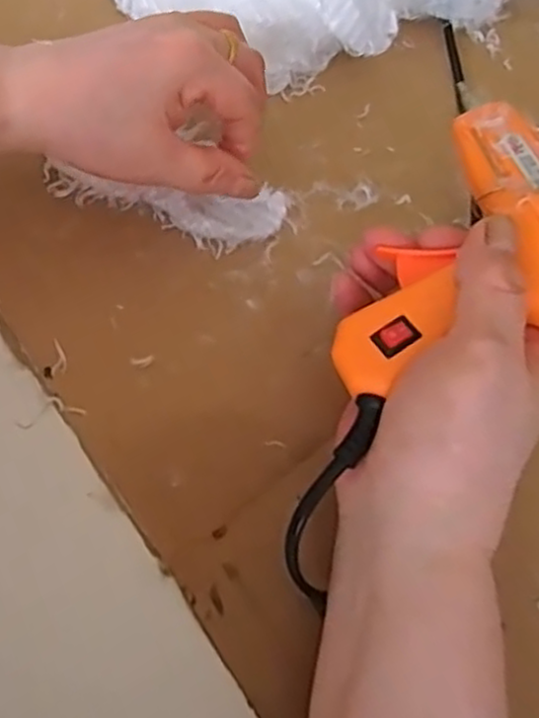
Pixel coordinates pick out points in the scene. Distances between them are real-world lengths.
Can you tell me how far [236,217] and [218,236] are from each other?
1.4cm

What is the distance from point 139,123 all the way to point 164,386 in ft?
0.366

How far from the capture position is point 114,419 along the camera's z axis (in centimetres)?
30.0

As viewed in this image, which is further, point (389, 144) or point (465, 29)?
point (465, 29)

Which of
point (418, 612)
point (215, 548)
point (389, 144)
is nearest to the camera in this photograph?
point (418, 612)

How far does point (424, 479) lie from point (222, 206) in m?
0.156

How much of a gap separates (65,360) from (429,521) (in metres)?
0.152

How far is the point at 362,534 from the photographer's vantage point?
0.857ft

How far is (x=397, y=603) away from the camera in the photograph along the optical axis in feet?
0.810

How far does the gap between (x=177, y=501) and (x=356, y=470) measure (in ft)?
0.239

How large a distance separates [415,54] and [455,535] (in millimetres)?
291

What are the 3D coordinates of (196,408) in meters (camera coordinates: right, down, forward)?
(-0.032, 0.018, 0.308)

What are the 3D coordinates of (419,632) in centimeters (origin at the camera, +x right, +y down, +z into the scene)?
(4.0, 7.4, 24.2)

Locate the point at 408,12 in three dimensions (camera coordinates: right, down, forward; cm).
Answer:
(8.5, -20.8, 40.3)

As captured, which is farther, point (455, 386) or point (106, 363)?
point (106, 363)

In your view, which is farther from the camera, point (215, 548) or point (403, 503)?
point (215, 548)

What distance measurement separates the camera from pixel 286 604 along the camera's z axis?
11.45 inches

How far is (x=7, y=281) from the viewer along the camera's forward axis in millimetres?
311

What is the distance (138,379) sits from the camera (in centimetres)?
30.5

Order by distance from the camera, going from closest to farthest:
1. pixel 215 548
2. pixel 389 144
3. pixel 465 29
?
pixel 215 548 < pixel 389 144 < pixel 465 29

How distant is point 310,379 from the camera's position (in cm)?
32.2

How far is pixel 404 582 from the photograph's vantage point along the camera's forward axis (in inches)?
9.76

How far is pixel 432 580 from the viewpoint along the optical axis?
24.6cm
